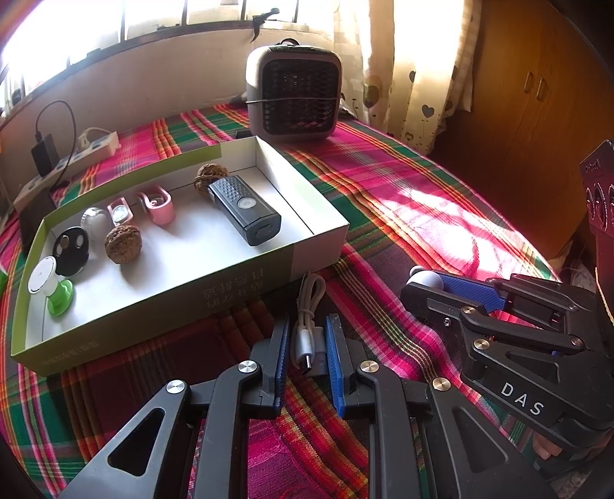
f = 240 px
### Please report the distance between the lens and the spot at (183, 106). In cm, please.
39.6 centimeters

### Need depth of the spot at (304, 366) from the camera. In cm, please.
10.4 centimeters

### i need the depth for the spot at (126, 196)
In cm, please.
16.6 centimeters

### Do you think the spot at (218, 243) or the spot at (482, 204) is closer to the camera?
the spot at (218, 243)

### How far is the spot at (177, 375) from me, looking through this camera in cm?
10.1 centimeters

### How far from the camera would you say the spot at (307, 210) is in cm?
16.9 centimeters

